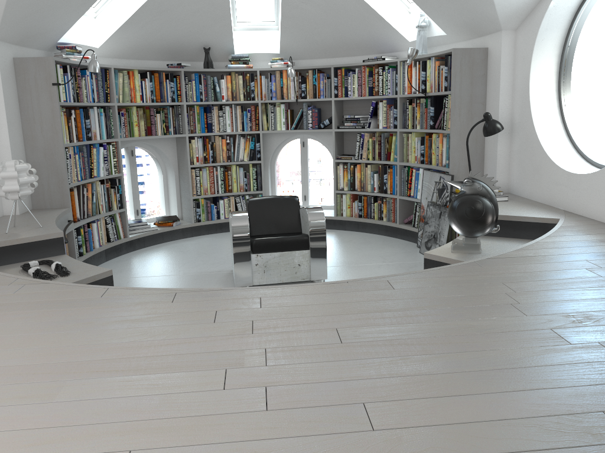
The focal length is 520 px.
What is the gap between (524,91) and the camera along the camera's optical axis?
4591mm

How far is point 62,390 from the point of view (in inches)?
63.2

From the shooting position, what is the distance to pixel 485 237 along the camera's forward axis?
13.2 ft

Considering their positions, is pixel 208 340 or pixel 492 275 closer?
pixel 208 340

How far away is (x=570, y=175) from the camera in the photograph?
3.98 metres

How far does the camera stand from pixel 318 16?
6015mm

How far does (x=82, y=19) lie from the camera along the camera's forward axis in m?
5.41

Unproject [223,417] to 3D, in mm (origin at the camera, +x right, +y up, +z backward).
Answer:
(-216, -568, -1437)

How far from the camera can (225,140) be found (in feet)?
21.8

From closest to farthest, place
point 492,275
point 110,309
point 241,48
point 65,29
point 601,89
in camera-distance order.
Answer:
point 110,309 < point 492,275 < point 65,29 < point 241,48 < point 601,89

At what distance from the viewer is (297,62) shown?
22.3ft

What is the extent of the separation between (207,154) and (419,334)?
5052mm

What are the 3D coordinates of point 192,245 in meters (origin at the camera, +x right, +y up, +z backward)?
(-1.29, -0.41, -6.15)

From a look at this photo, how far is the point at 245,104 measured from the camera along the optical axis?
22.5ft

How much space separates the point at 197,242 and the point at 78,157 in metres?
1.74

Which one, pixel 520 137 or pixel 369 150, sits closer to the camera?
pixel 520 137

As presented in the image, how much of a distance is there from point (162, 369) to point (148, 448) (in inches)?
16.5

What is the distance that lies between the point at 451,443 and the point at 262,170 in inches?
221

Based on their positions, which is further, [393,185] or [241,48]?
[241,48]

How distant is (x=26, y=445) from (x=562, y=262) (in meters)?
2.52

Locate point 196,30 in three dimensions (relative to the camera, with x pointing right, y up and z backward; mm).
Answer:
(-1235, 2098, -6098)

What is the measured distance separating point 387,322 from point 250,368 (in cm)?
60

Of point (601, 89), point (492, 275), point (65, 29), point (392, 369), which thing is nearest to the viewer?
point (392, 369)
